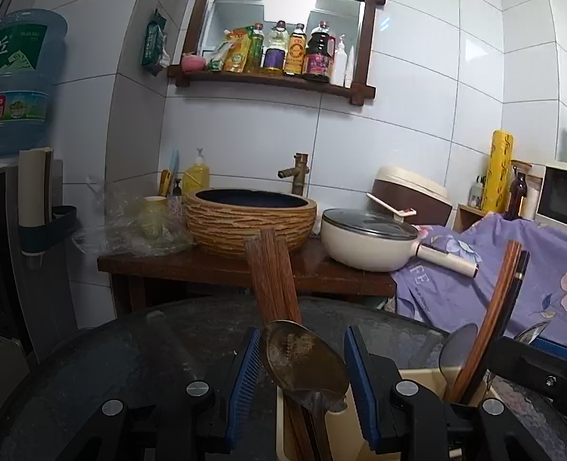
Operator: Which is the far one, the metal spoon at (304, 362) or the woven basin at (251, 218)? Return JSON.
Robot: {"result": "woven basin"}
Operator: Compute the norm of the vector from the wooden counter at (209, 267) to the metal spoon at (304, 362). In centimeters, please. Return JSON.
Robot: {"result_cm": 60.8}
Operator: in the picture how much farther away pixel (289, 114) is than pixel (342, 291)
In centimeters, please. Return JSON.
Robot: {"result_cm": 33.7}
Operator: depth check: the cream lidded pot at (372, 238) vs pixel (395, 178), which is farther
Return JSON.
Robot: {"result": "pixel (395, 178)"}
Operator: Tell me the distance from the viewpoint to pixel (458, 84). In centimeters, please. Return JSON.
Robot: {"result_cm": 102.7}
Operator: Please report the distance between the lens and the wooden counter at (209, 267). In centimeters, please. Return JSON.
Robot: {"result_cm": 69.2}
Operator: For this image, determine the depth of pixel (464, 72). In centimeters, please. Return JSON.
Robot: {"result_cm": 101.1}
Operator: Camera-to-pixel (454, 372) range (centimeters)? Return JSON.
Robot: {"result_cm": 15.4}
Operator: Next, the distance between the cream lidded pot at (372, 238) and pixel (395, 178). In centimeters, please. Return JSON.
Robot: {"result_cm": 32.9}
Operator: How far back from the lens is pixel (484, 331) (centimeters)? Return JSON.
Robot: {"result_cm": 15.6}
